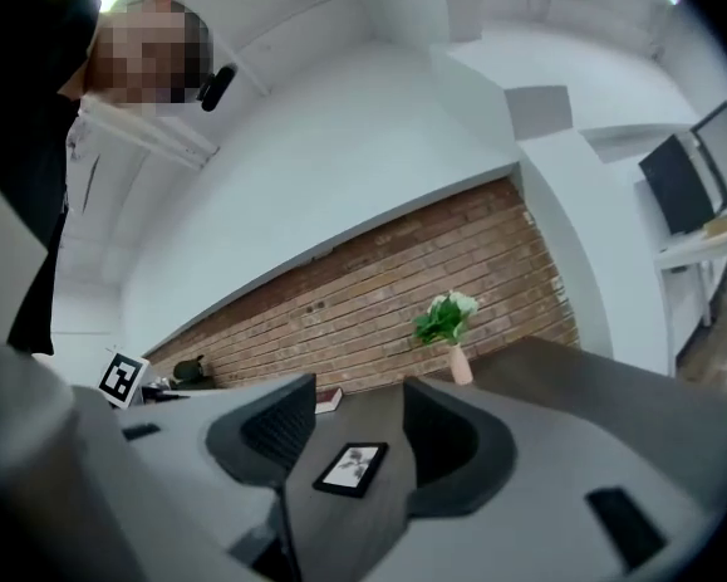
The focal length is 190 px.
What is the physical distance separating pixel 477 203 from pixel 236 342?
1568mm

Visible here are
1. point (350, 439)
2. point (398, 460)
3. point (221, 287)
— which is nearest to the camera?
point (398, 460)

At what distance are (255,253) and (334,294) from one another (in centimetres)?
46.9

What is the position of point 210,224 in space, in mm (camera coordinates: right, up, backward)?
(-1064, 458, -1060)

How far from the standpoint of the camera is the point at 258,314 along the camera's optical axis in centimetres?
103.8

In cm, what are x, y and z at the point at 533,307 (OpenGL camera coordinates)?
(69.3, -7.1, -62.5)

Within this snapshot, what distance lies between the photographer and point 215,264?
1005mm

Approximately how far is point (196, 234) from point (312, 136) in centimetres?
110.1

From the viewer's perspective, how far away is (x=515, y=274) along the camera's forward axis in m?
0.658

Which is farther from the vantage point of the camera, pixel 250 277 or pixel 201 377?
pixel 201 377

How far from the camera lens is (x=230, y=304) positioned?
1124 millimetres

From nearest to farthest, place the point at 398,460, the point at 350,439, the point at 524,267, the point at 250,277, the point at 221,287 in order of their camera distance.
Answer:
1. the point at 398,460
2. the point at 350,439
3. the point at 524,267
4. the point at 250,277
5. the point at 221,287

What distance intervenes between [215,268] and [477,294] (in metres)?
1.427

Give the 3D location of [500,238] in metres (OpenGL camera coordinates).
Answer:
(0.578, 0.220, -0.683)

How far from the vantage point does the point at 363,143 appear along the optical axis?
2.459 feet

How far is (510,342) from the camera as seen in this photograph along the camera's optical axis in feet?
2.115

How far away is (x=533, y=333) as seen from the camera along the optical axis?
2.019 feet

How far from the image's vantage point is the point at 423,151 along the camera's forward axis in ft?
2.190

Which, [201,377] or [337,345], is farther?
[201,377]

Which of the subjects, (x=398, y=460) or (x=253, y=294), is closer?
(x=398, y=460)

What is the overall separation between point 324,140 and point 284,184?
314 millimetres

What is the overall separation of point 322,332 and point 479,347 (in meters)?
0.703

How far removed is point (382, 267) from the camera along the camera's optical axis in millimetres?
831
